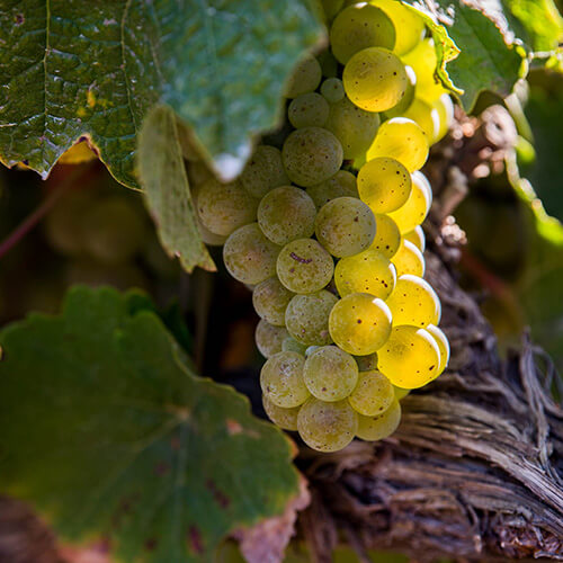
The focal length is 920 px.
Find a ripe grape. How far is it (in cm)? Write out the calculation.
Pixel: (375, 79)
Edge pixels: (354, 55), (395, 105)
Apparent span = √((395 - 354)² + (105 - 55)²) = 65 px
Physical span ≈ 1.5 cm
Distance = focal length × physical span / apparent span = 920 × 1.5 / 65 = 21.2 cm
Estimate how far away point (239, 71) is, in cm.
17.2
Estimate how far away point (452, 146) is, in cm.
27.3
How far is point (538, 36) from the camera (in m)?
0.24
